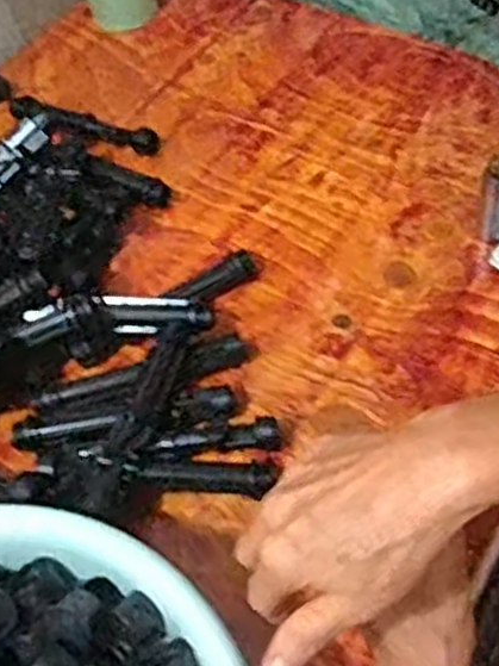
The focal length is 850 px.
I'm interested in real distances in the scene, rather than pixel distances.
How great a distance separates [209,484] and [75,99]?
16.51 inches

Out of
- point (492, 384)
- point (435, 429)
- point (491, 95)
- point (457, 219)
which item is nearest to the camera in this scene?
point (435, 429)

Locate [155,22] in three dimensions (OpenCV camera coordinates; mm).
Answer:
(-93, -308, 833)

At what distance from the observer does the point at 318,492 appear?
37.5 centimetres

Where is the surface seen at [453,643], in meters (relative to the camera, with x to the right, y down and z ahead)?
(0.102, 0.154, 0.432)

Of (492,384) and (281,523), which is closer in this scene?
(281,523)

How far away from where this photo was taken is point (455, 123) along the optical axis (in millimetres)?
715

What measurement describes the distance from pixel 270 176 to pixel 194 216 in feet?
0.239

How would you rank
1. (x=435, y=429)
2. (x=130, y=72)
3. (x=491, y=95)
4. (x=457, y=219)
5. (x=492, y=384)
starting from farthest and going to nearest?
(x=130, y=72) → (x=491, y=95) → (x=457, y=219) → (x=492, y=384) → (x=435, y=429)

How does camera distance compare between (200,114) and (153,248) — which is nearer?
(153,248)

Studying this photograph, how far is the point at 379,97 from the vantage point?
29.18 inches

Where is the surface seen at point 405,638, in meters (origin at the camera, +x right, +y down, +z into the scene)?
(0.079, 0.152, 0.437)

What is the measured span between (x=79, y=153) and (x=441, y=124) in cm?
31.0

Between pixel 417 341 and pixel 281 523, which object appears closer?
pixel 281 523

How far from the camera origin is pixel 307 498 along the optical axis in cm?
37.7

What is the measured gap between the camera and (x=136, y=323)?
606mm

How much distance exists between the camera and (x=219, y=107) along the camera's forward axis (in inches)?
30.00

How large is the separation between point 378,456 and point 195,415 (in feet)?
0.752

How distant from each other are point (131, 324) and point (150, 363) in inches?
1.42

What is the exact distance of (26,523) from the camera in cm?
47.1

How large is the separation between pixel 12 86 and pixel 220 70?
19.5 centimetres

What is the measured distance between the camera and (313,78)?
2.513 feet

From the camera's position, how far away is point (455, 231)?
2.145 ft
